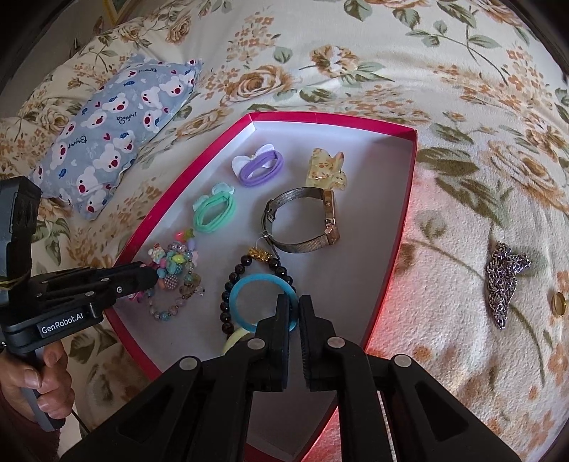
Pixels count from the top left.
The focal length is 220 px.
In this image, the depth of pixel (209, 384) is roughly 0.06 metres.
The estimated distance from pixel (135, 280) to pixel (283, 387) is 0.14 metres.
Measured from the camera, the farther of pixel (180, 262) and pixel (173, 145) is pixel (173, 145).
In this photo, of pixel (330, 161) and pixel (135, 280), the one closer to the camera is pixel (135, 280).
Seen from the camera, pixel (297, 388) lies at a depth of 0.10 metres.
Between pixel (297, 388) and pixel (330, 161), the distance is 0.17 metres.
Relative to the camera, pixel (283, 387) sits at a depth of 0.07 metres.
